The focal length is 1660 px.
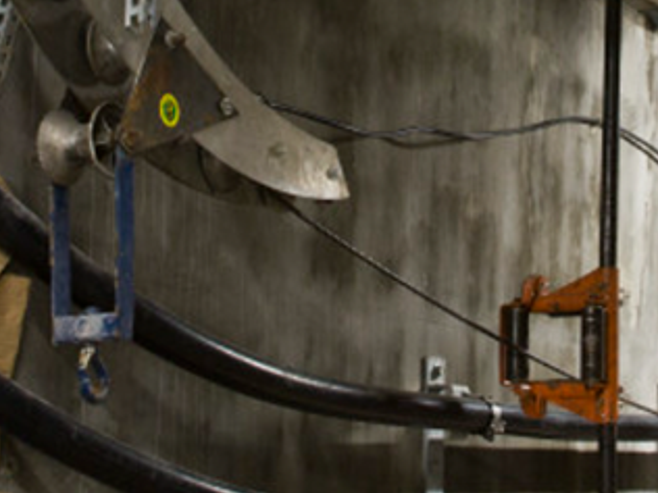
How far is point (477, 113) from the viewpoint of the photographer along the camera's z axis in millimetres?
4291

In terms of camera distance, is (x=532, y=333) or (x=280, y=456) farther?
(x=532, y=333)

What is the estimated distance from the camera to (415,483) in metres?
3.91

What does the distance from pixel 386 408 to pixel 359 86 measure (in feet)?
2.63

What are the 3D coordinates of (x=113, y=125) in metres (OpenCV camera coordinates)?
(-0.32, -0.18, 2.57)

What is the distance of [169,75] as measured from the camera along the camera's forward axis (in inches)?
97.6

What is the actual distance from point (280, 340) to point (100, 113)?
43.5 inches

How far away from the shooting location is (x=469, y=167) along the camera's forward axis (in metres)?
4.25

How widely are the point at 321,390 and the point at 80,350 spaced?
571 millimetres

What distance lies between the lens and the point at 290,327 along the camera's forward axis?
359 cm

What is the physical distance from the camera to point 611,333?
3802mm

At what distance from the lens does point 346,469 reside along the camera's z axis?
145 inches

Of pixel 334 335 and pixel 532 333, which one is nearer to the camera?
pixel 334 335

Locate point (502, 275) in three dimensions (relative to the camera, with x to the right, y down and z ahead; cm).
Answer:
(46, 8, 436)

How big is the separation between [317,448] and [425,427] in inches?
10.5

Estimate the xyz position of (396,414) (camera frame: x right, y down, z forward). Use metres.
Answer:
(0.15, 0.36, 3.53)

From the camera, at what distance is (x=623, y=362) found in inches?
191

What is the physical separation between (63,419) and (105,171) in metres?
0.42

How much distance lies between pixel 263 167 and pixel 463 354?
1.62 metres

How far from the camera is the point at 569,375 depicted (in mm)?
4508
